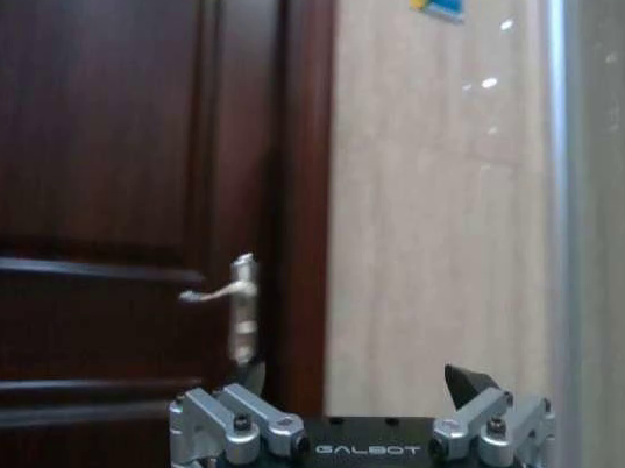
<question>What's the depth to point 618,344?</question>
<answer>31.0 in</answer>
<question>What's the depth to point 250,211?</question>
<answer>28.1 in</answer>
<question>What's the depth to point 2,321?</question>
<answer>23.5 in</answer>
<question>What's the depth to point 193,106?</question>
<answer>27.9 in</answer>
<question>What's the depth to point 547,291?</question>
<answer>29.4 in</answer>
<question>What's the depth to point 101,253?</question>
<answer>25.4 in</answer>
